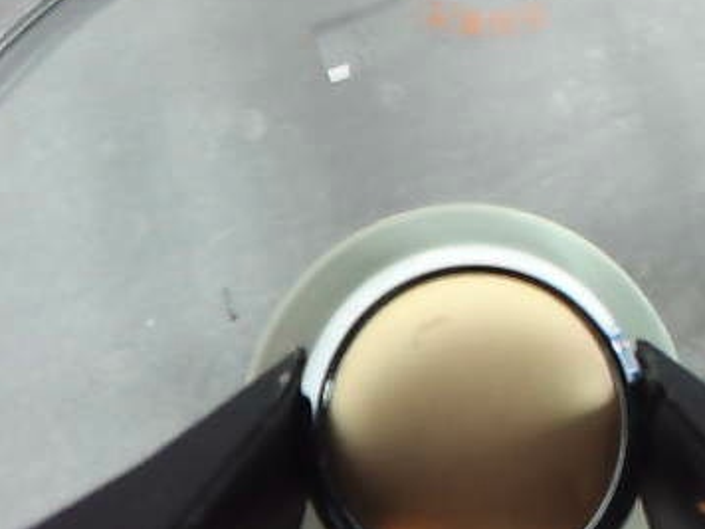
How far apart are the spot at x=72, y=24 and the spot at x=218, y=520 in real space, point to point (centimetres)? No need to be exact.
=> 11 cm
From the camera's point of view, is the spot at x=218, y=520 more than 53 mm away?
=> yes
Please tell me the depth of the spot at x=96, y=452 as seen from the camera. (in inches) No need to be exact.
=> 16 in
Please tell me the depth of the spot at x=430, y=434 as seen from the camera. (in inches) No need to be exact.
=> 4 in
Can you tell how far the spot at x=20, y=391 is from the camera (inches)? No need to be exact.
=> 16 in
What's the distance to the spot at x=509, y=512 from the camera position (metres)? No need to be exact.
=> 0.11 m
